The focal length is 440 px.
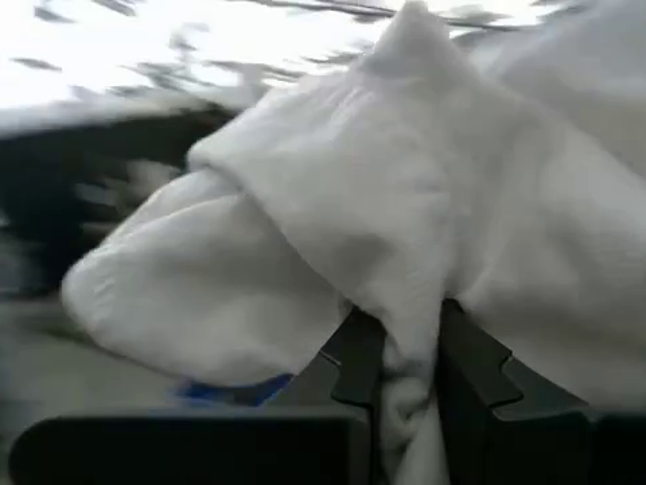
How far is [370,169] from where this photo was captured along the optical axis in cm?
10.2

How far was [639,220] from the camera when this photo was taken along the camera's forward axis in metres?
0.10

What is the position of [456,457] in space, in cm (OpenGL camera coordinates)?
(2.4, -3.8, -7.5)

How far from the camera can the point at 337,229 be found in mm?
93

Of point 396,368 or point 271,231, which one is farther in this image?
point 271,231

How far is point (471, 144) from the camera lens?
4.60 inches

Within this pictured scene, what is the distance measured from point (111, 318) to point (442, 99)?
10.4cm

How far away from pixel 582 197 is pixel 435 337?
0.06m

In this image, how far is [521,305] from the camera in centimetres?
10.4

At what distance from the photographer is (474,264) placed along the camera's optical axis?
0.11 m

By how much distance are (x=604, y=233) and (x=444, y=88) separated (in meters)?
0.06

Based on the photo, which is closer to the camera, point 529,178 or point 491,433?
point 491,433

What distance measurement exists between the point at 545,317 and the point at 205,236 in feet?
0.29

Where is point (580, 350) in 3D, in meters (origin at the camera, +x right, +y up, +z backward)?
(0.066, -0.028, -0.104)

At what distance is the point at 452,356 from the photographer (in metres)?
0.07

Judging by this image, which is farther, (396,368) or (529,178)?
(529,178)

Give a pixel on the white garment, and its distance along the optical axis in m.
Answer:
(407,317), 0.083 m

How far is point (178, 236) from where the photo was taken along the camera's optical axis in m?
0.12
